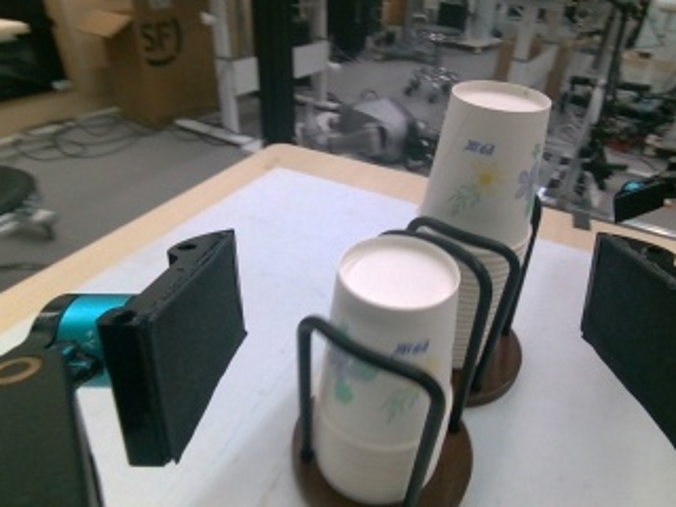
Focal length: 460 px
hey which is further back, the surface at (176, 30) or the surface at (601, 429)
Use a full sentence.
Given the surface at (176, 30) and the surface at (601, 429), the farther one from the lens is the surface at (176, 30).
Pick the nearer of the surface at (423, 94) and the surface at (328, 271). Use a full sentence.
Looking at the surface at (423, 94) and the surface at (328, 271), what sits nearer the lens is the surface at (328, 271).
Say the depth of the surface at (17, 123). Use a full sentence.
Judging by eye, the surface at (17, 123) is 2.25 m from the camera.
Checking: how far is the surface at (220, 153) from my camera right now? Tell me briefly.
The depth at the surface at (220, 153) is 2.18 m.
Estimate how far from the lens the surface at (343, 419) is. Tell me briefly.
The depth at the surface at (343, 419) is 0.22 m.
